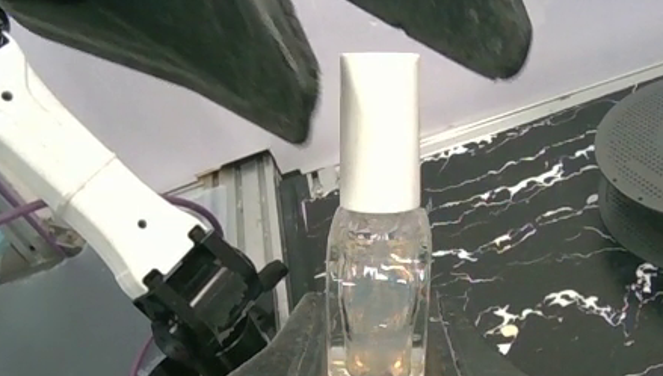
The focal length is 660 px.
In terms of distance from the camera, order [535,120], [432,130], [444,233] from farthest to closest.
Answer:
[432,130] > [535,120] > [444,233]

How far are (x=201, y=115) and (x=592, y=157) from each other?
0.447m

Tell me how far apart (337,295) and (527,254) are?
1.598ft

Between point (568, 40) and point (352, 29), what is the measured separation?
266 millimetres

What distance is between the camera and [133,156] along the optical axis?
2.677ft

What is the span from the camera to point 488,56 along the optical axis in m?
0.145

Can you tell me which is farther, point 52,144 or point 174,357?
point 174,357

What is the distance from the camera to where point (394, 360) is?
0.128 meters

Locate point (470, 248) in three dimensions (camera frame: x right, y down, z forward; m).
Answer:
(0.132, 0.057, 0.608)

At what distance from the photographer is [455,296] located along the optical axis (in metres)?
0.570

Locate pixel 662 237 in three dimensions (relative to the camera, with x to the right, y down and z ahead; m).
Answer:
(0.274, 0.041, 0.517)

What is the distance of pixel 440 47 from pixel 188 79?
0.061 m

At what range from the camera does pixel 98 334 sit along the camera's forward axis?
68.6 centimetres

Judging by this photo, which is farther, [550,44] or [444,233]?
[550,44]

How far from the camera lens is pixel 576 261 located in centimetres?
55.4

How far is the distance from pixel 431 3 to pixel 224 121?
2.189 ft

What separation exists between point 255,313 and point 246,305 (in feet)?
0.289

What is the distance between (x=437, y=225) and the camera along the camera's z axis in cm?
64.7

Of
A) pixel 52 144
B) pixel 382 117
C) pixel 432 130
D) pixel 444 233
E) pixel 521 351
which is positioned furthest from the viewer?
pixel 432 130

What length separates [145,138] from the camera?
80.5 centimetres

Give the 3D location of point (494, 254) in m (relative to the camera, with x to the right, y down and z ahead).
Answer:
(0.151, 0.061, 0.591)

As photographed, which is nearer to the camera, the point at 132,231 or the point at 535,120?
the point at 132,231

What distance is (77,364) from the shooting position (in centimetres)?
66.2
